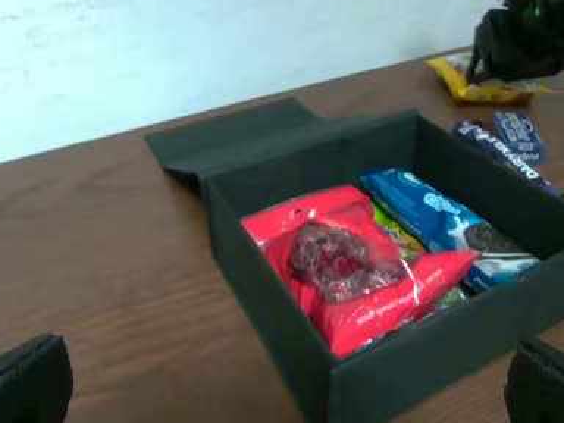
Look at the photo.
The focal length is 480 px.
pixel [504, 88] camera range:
59.3 cm
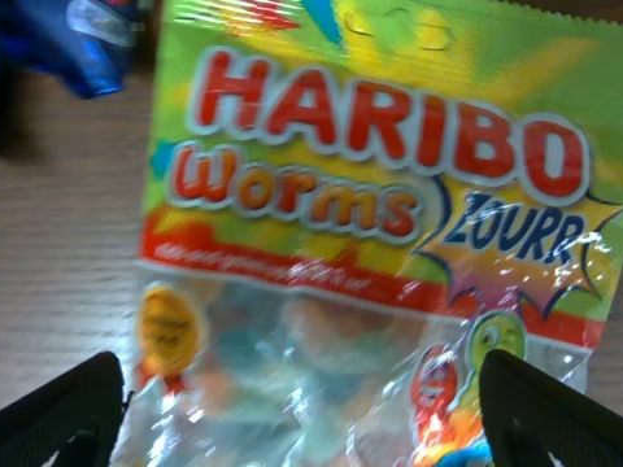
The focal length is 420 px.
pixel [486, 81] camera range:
11.6 cm
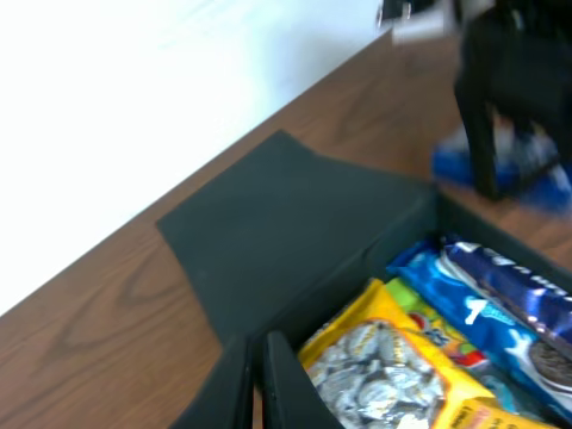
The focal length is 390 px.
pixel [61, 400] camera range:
35.6 cm
